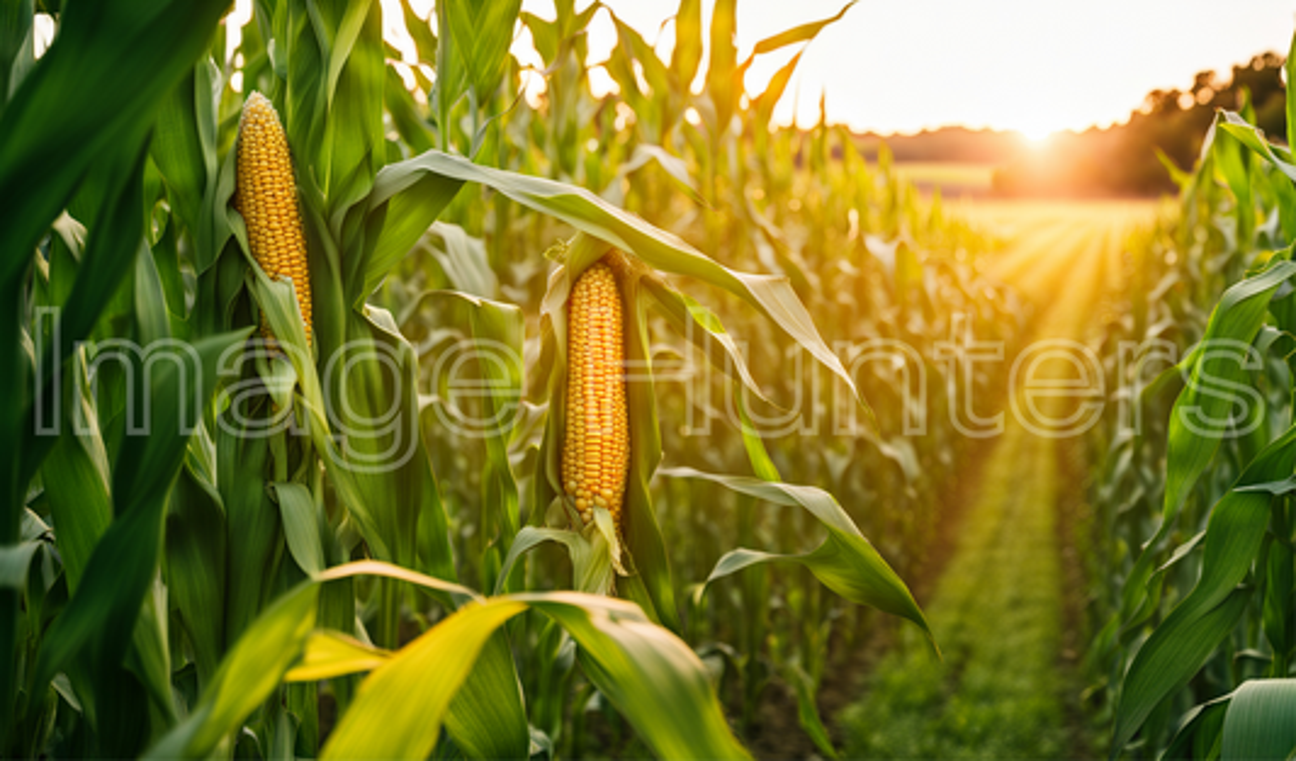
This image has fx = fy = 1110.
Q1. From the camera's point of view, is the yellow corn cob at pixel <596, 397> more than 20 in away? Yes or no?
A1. yes

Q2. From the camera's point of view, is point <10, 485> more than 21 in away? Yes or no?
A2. yes

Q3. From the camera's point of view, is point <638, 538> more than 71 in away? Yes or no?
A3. no

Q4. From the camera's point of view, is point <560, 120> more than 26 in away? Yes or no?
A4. yes

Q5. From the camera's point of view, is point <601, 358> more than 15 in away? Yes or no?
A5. yes

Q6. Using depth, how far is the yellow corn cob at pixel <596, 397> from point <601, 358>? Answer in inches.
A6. About 1.1 in, straight-line.

